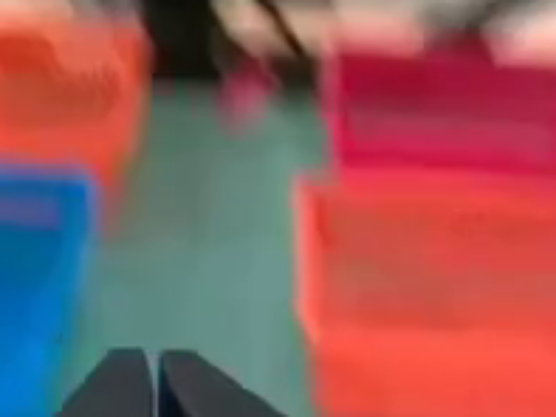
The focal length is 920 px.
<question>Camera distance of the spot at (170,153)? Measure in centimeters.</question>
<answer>54.2</answer>
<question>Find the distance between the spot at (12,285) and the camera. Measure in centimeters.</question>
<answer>42.7</answer>
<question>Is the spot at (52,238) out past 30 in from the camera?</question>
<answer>Nope.</answer>
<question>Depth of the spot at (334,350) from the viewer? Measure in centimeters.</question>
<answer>35.5</answer>
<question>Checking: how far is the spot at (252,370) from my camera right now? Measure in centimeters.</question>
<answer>40.2</answer>
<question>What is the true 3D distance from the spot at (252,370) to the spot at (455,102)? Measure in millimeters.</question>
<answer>243</answer>
